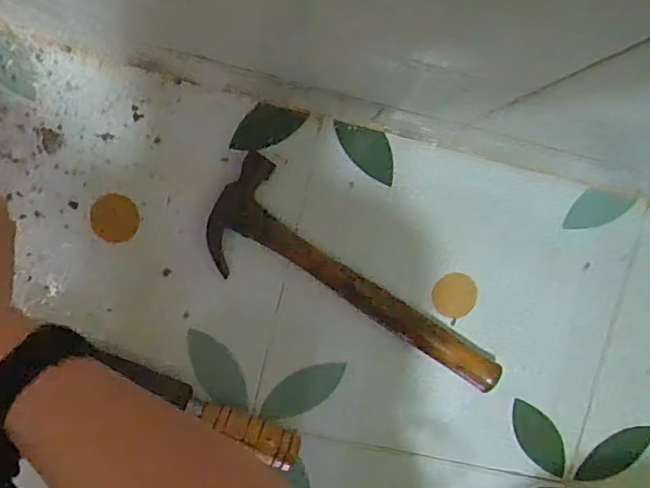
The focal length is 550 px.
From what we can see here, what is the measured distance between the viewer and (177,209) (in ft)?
1.52

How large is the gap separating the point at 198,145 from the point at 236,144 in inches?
1.24

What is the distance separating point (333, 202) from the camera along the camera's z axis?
1.542ft

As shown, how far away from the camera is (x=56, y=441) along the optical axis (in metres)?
0.29

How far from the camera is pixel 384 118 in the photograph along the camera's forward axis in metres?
0.46

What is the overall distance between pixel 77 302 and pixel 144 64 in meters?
0.21

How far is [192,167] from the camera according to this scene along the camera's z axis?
459mm

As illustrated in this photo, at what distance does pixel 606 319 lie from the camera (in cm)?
49.6

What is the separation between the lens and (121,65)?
445 mm

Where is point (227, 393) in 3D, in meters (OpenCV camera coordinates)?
(-0.086, 0.131, 0.481)

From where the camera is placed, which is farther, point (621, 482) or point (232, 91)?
point (621, 482)

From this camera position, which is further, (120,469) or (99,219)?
(99,219)

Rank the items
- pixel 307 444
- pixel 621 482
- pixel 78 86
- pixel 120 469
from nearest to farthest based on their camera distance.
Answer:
pixel 120 469, pixel 78 86, pixel 307 444, pixel 621 482

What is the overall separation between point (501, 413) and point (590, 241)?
0.569ft

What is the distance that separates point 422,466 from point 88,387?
33.0 centimetres

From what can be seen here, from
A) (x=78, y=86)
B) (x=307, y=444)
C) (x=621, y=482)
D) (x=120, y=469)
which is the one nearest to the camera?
(x=120, y=469)

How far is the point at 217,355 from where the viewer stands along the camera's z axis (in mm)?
480

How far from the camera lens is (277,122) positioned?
45.7 centimetres

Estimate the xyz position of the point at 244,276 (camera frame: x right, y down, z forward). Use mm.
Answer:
(-70, 28, 474)

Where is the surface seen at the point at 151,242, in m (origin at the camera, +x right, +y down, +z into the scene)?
(-0.148, -0.001, 0.467)

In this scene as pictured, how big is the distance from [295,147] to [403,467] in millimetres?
303

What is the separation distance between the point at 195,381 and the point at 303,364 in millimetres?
95

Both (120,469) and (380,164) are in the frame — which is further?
(380,164)
